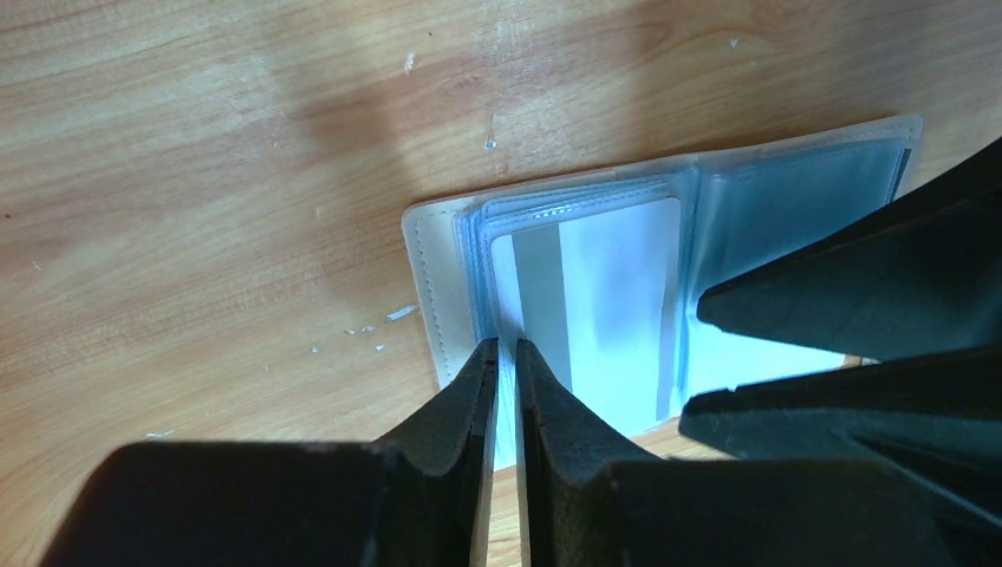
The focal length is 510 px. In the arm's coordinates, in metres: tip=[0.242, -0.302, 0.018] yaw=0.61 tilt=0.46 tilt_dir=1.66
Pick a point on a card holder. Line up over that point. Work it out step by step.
Card holder: at (572, 262)
Spot straight below the gripper: (497, 328)
Offset right in the picture ≈ 0.020 m
Offset up in the picture ≈ 0.024 m
Picture right, in the arm's axes = (cos(yaw), sin(yaw)) = (cos(0.61), sin(0.61)) = (0.820, 0.573)
Picture up, in the arm's axes = (-sin(yaw), cos(yaw)) = (-0.573, 0.820)
Move = offset right × picture right + offset up × picture up = 0.020 × (0.820, 0.573) + 0.024 × (-0.573, 0.820) = (0.003, 0.031) m
New position = tip + move = (0.242, -0.302) + (0.003, 0.031) = (0.245, -0.271) m
Length of the move = √(0.003² + 0.031²) = 0.031 m
Lined up before the move (within 0.02 m)? 0.031 ≥ 0.02, so no
